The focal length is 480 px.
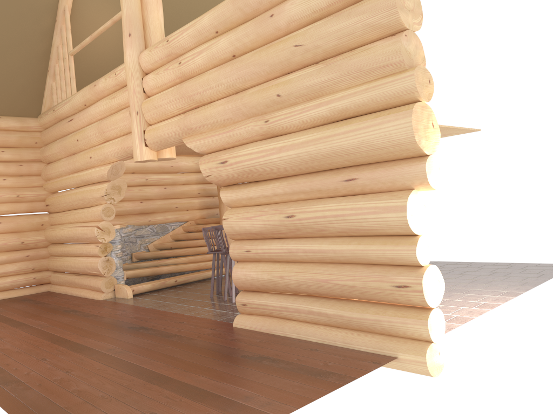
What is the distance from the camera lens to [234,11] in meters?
6.36

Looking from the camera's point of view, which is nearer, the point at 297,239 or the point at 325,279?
the point at 325,279

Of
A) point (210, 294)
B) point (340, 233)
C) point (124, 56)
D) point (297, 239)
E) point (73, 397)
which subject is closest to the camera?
point (73, 397)

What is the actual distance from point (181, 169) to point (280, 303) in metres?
7.55

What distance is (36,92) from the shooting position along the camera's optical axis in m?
11.8

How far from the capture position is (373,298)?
500 centimetres

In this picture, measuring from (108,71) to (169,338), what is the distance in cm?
873

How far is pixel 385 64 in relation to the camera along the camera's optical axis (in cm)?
472

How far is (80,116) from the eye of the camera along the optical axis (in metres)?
10.2

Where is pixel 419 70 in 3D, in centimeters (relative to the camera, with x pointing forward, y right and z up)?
(458, 137, 130)

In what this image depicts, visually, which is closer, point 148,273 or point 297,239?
point 297,239

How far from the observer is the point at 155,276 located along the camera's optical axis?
12171 mm

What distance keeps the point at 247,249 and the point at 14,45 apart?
325 inches

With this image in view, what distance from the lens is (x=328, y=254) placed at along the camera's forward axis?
537cm

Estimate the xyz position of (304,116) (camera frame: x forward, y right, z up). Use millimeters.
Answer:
(5533, 328, 1051)

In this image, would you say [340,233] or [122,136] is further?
[122,136]

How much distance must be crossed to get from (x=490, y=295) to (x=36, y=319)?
747 centimetres

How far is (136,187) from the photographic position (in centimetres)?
1193

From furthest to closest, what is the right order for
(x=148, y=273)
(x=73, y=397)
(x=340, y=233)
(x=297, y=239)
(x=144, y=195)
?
(x=144, y=195)
(x=148, y=273)
(x=297, y=239)
(x=340, y=233)
(x=73, y=397)

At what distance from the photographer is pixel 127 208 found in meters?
11.6

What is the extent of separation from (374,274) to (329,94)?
6.70ft

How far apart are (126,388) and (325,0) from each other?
450cm

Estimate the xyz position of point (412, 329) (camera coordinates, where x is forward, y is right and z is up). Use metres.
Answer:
(4.65, 1.32, -1.19)
